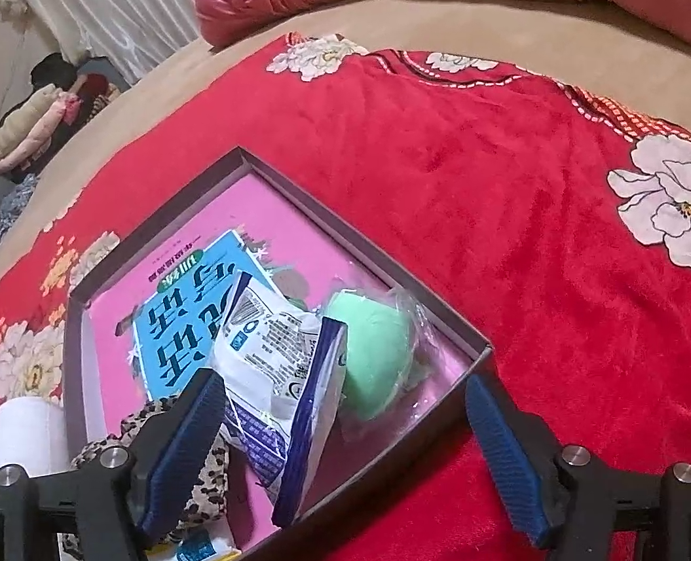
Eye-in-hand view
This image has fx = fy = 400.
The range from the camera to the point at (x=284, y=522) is 12 cm.
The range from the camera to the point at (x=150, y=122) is 74 cm.
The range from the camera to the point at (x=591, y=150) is 21 cm.
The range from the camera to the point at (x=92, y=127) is 124 cm.
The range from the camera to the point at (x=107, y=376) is 27 cm.
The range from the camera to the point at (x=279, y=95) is 48 cm.
